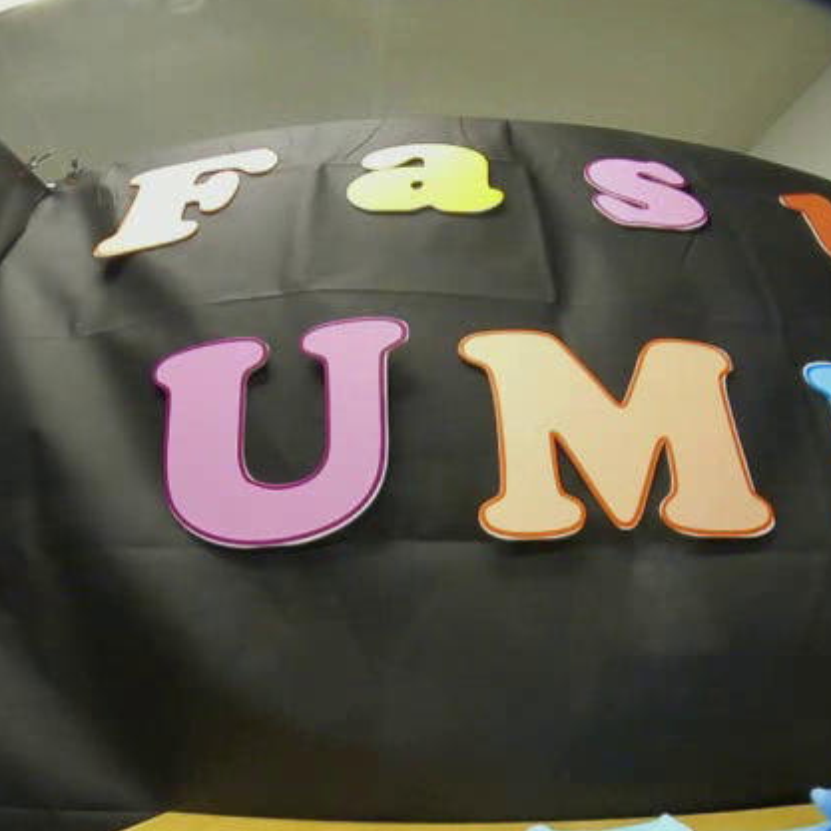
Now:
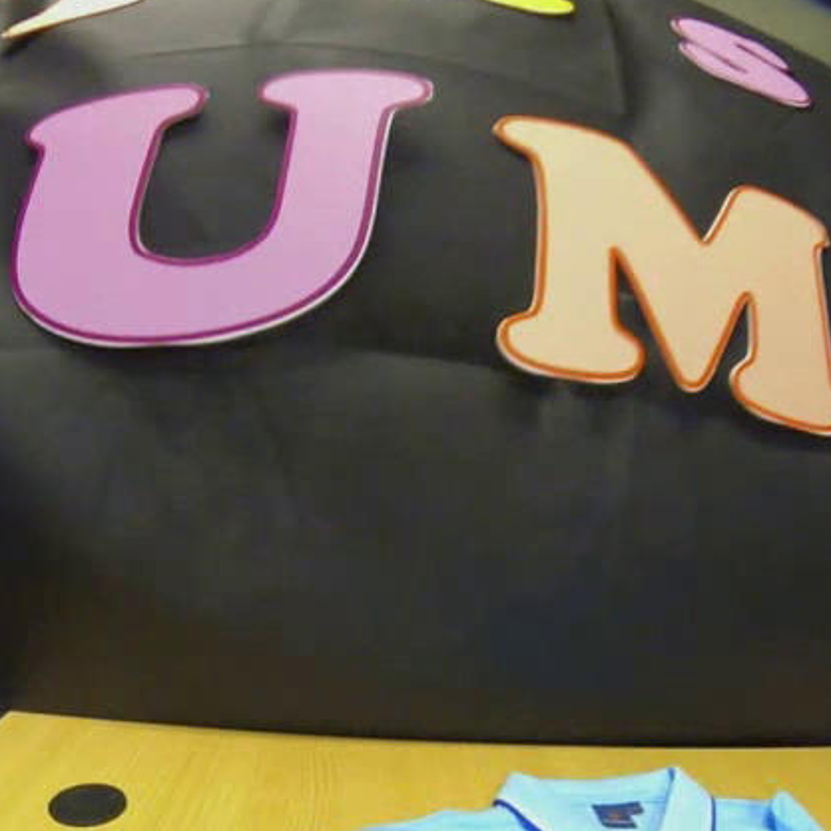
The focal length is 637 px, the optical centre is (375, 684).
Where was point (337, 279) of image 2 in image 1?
[372, 494]
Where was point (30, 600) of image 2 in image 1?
[188, 722]
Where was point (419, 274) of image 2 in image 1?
[423, 480]
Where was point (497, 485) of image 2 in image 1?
[498, 621]
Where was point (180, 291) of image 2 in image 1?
[277, 508]
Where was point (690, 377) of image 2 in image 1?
[625, 519]
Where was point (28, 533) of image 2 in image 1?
[188, 674]
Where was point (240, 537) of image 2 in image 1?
[330, 673]
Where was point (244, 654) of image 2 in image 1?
[339, 757]
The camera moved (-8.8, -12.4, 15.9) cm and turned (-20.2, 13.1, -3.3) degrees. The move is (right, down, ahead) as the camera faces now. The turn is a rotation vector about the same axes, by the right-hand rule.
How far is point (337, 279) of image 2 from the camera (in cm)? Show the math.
Match in image 1: (372, 494)
Lens distortion: too large to triangulate
Depth by eye ≈ 32.8 cm
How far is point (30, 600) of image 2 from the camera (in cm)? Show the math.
Match in image 1: (188, 722)
Lens distortion: too large to triangulate
Depth by eye ≈ 42.9 cm
